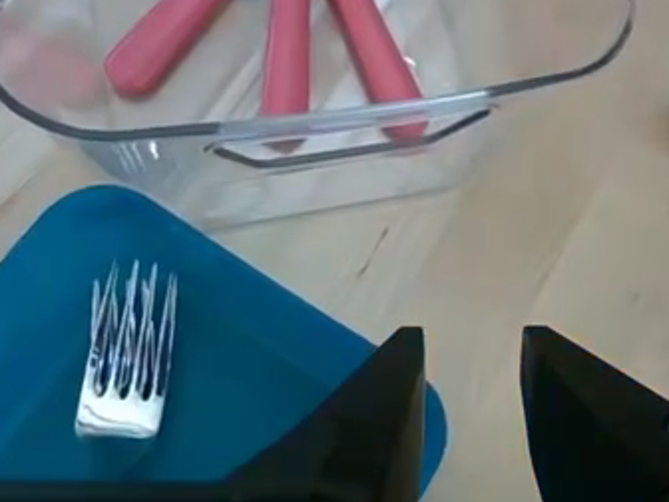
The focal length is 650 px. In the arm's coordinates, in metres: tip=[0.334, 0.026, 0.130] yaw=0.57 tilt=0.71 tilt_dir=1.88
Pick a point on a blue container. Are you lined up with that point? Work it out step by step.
Blue container: pixel (66, 395)
Spot straight below the gripper: (359, 411)
Error right in the image ≈ -0.100 m
Error up in the image ≈ 0.003 m
Image right, in the arm's axes = (cos(yaw), sin(yaw)) = (cos(0.57), sin(0.57)) = (0.842, 0.540)
Image up, in the arm's axes = (-sin(yaw), cos(yaw)) = (-0.540, 0.842)
Move = error right * image right + error up * image up = -0.100 * (0.842, 0.540) + 0.003 * (-0.540, 0.842) = (-0.086, -0.051) m
Goal = tip + move = (0.334, 0.026) + (-0.086, -0.051) = (0.248, -0.025) m
Distance to move = sqrt((-0.086)^2 + (-0.051)^2) = 0.100 m
Lined up (within 0.02 m)? 0.100 >= 0.02, so no
